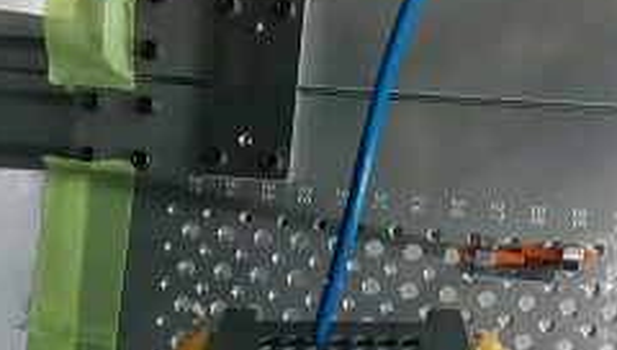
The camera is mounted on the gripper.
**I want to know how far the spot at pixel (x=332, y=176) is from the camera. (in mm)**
407 mm

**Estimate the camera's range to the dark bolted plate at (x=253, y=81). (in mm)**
415 mm

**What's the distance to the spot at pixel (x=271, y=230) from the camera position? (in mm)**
409 mm

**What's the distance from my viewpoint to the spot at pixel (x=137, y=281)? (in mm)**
418 mm

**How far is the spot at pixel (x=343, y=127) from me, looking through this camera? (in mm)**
409 mm

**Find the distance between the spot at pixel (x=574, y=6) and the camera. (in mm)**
396 mm

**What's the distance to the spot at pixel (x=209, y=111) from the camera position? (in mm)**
418 mm

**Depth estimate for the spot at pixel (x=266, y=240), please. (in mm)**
409 mm

